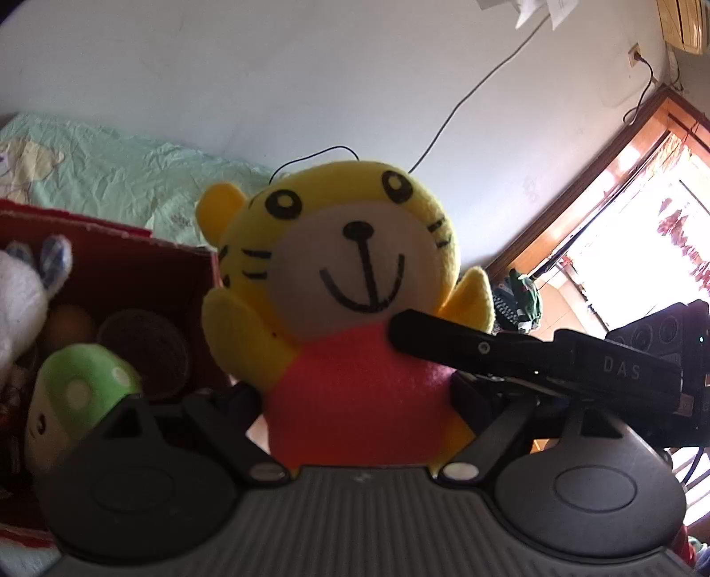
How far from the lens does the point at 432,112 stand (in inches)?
27.53

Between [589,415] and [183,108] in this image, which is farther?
[183,108]

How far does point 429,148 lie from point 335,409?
32.63 inches

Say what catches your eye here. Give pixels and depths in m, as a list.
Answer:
- tiger (355, 310): 0.119 m

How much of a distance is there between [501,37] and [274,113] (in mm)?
565

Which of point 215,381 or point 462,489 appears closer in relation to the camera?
point 462,489

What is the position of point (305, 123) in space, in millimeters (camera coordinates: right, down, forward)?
(-125, -353, 612)

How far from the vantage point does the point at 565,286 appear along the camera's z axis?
215.8 centimetres

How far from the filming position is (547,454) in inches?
2.39

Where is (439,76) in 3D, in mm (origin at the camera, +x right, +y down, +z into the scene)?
(168, -496, 620)

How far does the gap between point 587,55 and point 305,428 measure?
120.5 centimetres

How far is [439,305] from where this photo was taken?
132 millimetres

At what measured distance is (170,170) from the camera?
1.484 feet

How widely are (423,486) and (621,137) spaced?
65.06 inches

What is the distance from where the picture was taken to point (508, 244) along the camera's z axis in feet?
4.496

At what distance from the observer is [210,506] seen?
4.7 cm

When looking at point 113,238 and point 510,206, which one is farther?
point 510,206

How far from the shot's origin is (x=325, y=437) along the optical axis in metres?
0.098
